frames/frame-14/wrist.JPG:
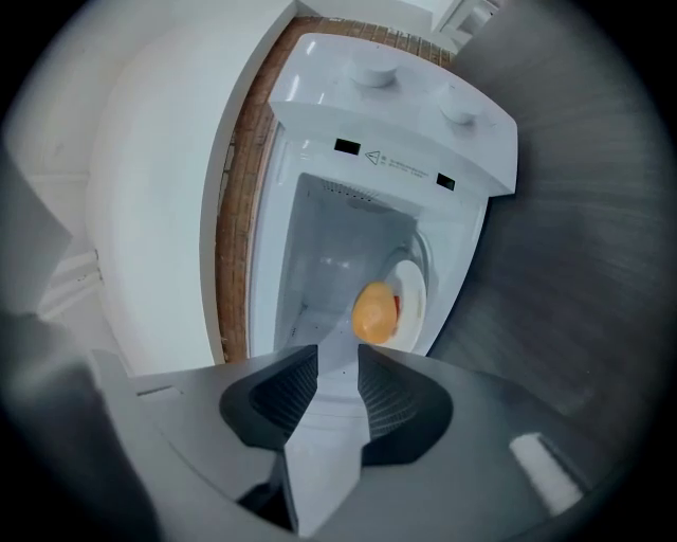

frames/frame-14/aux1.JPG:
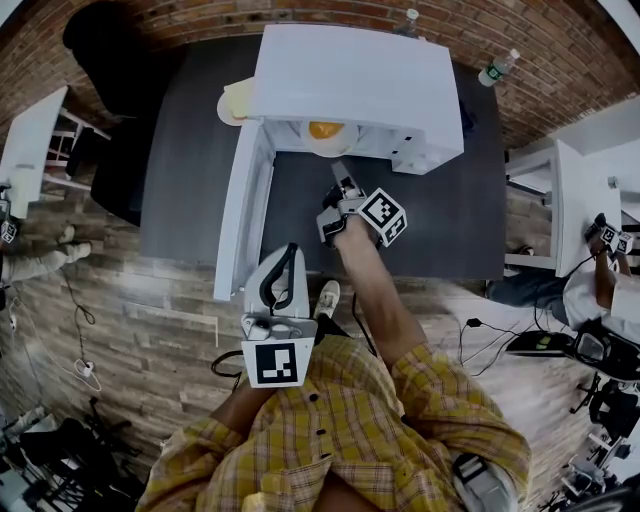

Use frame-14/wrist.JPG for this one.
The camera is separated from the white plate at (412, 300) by 199 millimetres.
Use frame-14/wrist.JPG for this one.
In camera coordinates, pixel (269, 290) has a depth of 163 millimetres.
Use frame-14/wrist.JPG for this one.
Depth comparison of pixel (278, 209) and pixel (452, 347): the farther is pixel (452, 347).
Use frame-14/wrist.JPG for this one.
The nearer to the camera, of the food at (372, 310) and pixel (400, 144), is pixel (400, 144).
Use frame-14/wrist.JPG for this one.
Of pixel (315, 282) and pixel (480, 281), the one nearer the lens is pixel (480, 281).
